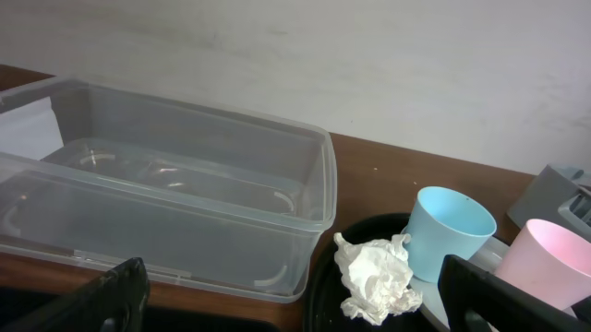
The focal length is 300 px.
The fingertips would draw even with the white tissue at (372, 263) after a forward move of 14 cm.
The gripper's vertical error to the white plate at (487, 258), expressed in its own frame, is 20 cm down.
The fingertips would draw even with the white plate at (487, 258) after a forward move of 22 cm.
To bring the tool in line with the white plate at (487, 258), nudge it right.
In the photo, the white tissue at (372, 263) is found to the right of the gripper.
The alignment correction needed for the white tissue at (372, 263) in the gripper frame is 7 cm to the right and 13 cm down.
